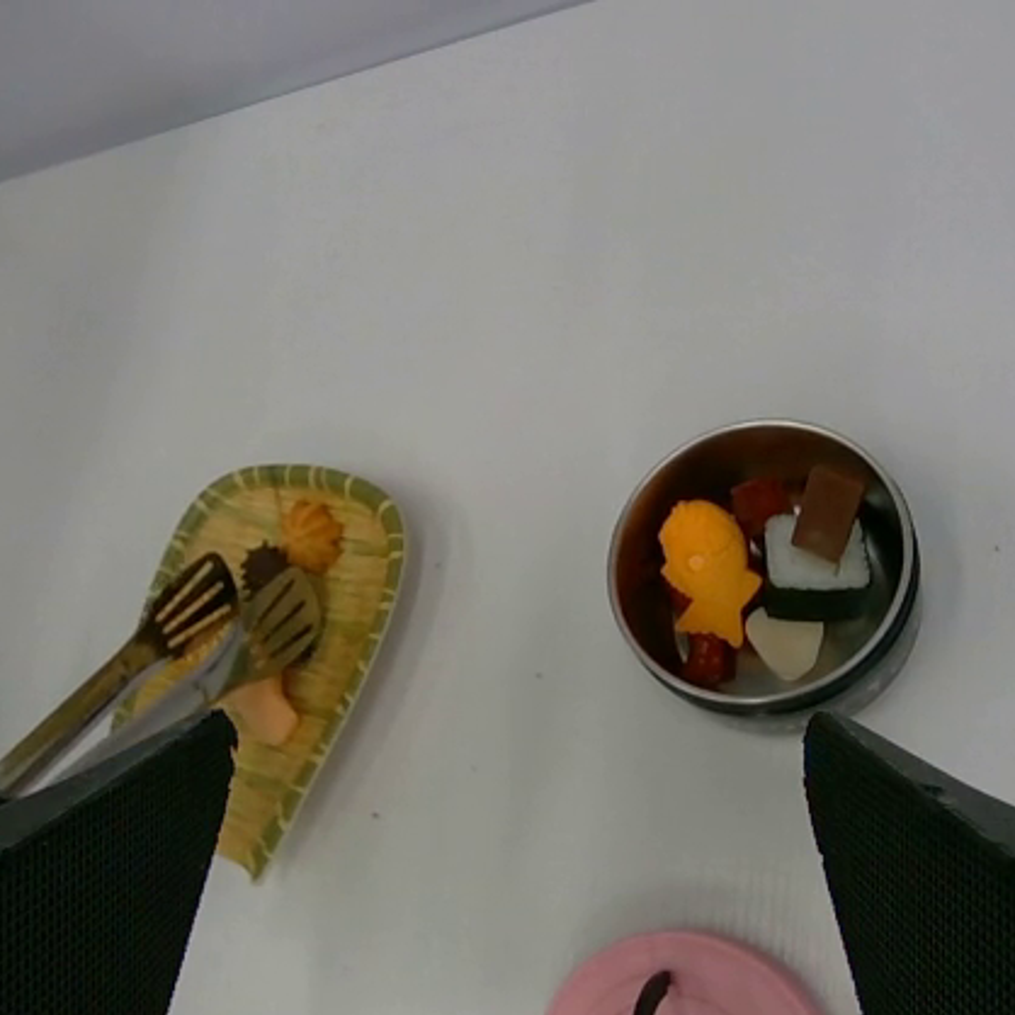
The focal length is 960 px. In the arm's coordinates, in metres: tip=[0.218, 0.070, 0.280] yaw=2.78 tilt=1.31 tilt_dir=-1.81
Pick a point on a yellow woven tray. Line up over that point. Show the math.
Yellow woven tray: pixel (234, 515)
Where the gripper would land: (801, 888)
Gap right in the image ≈ -0.293 m
Gap up in the image ≈ 0.217 m
Image right, in the arm's axes = (cos(yaw), sin(yaw)) = (cos(2.78), sin(2.78)) = (-0.935, 0.354)
Image up, in the arm's axes = (-sin(yaw), cos(yaw)) = (-0.354, -0.935)
Move = gap right × image right + gap up × image up = -0.293 × (-0.935, 0.354) + 0.217 × (-0.354, -0.935) = (0.197, -0.307) m
New position = tip + move = (0.218, 0.070) + (0.197, -0.307) = (0.415, -0.237) m
Distance to move = √(0.197² + (-0.307)²) = 0.365 m
Lined up already (within 0.02 m)? 0.365 ≥ 0.02, so no
